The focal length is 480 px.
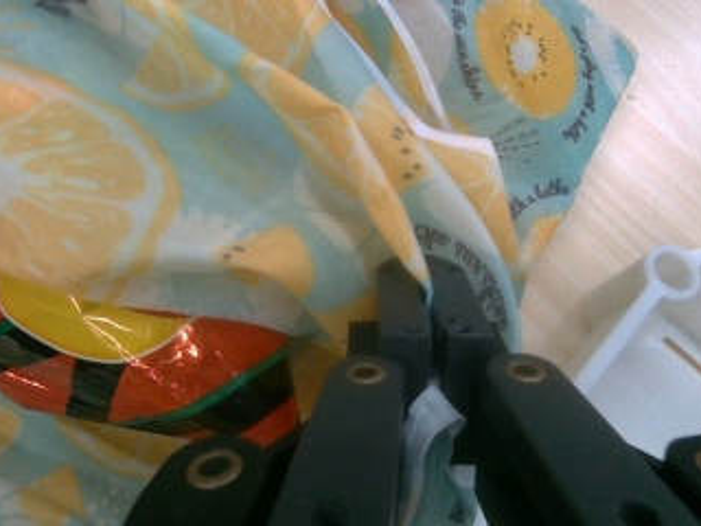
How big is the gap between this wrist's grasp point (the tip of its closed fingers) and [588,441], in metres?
0.060

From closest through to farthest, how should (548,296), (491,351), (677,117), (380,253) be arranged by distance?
(491,351) < (380,253) < (548,296) < (677,117)

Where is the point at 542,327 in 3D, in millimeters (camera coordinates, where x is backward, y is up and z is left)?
(-164, -23, -67)

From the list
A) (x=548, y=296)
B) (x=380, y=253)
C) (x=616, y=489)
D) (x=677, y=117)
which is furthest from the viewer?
(x=677, y=117)

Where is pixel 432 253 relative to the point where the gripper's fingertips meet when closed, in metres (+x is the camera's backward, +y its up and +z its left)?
(-0.001, 0.009, -0.006)

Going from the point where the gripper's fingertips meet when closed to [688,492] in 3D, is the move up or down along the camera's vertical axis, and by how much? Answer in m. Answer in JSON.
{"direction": "down", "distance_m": 0.019}

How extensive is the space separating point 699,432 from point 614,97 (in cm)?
13.6

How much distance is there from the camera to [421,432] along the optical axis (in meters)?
0.077

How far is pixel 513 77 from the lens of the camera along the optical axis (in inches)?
7.28

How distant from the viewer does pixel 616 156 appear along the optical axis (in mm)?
194

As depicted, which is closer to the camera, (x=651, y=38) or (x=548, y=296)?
(x=548, y=296)

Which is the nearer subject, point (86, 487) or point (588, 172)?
point (86, 487)

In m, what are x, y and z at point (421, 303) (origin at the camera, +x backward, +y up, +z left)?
(-0.088, -0.008, -0.013)

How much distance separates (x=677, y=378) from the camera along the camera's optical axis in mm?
159

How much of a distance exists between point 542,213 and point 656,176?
0.199ft

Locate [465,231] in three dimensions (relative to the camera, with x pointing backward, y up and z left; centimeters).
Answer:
(-11.2, 0.8, -2.7)

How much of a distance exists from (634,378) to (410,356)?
0.394 ft

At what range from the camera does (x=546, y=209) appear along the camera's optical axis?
0.177 metres

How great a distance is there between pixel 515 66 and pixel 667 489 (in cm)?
17.5

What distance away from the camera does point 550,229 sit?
17.5cm

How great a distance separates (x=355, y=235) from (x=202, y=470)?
62 mm

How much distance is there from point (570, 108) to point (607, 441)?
167mm

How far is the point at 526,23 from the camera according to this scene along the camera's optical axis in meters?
0.190

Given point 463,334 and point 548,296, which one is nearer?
point 463,334

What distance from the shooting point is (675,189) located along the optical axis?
0.626ft

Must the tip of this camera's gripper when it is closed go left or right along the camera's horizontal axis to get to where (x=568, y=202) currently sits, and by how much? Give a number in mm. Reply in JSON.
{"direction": "right", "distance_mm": 70}

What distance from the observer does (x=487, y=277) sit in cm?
11.4
